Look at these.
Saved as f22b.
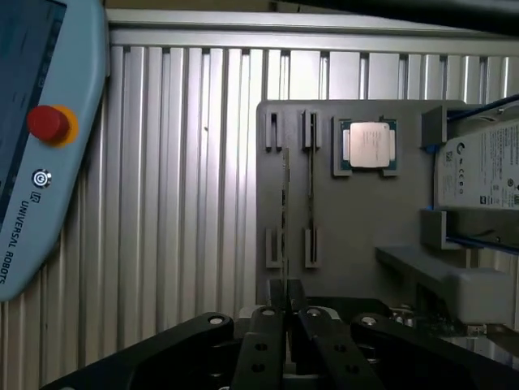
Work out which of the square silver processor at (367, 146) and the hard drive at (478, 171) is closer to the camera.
hard drive
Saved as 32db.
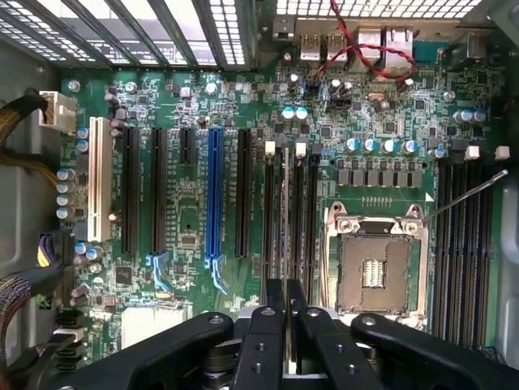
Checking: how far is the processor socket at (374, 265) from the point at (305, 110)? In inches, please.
4.7
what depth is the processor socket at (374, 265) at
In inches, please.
9.0
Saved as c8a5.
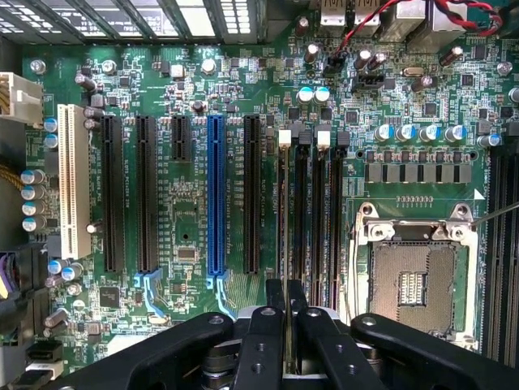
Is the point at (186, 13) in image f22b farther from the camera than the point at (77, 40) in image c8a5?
yes
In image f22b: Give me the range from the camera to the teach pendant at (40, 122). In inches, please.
10.5
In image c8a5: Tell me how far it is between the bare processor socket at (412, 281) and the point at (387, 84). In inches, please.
4.6
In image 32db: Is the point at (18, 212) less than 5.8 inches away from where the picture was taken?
no
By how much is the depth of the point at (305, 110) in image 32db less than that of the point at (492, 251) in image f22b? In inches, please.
4.0
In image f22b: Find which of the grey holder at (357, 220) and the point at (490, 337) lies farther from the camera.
grey holder at (357, 220)
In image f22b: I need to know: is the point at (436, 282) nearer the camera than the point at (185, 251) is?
yes
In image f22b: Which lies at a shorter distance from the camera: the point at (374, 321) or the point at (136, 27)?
point at (374, 321)
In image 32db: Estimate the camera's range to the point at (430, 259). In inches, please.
9.1
